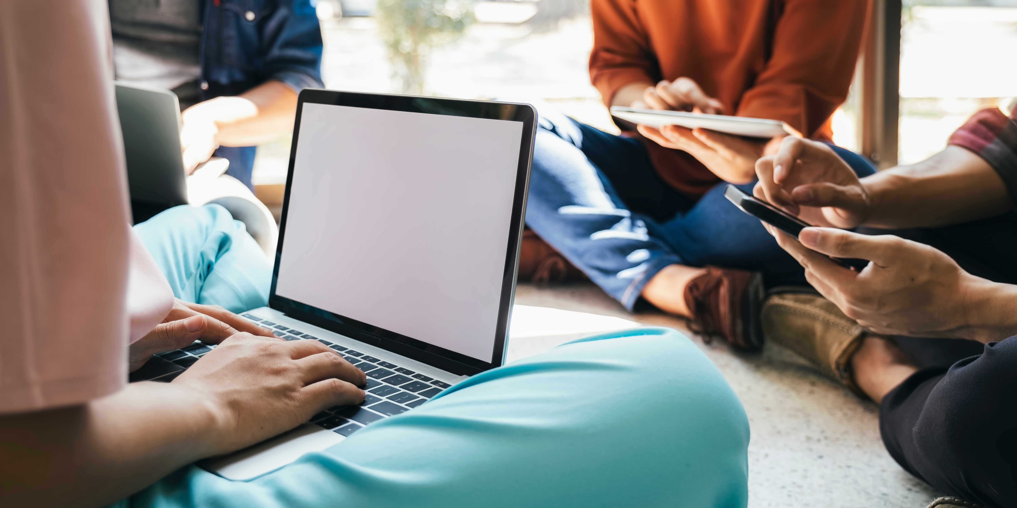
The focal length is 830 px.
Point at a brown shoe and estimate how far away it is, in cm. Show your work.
Location: (814, 332)
Endpoints: (770, 297), (866, 397)
Apparent size = sqrt((866 - 770)**2 + (397 - 297)**2) = 139 px
Real size ~ 17.5 cm
Distance = focal length * real size / apparent size = 830 * 17.5 / 139 = 104.5 cm
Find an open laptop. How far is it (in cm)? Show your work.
Location: (392, 254)
Endpoints: (251, 477), (468, 102)
Apparent size = sqrt((468 - 251)**2 + (477 - 102)**2) = 433 px
Real size ~ 35.7 cm
Distance = focal length * real size / apparent size = 830 * 35.7 / 433 = 68.4 cm
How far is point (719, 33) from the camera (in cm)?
136.8
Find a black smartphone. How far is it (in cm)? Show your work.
Location: (779, 220)
Endpoints: (724, 189), (863, 267)
Apparent size = sqrt((863 - 724)**2 + (267 - 189)**2) = 159 px
Real size ~ 14.8 cm
Distance = focal length * real size / apparent size = 830 * 14.8 / 159 = 77.3 cm
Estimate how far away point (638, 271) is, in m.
1.256
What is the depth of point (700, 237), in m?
1.275
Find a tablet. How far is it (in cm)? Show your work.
Location: (703, 122)
Endpoints: (611, 112), (792, 130)
Apparent size = sqrt((792 - 611)**2 + (130 - 112)**2) = 182 px
Real size ~ 20.8 cm
Distance = focal length * real size / apparent size = 830 * 20.8 / 182 = 94.9 cm
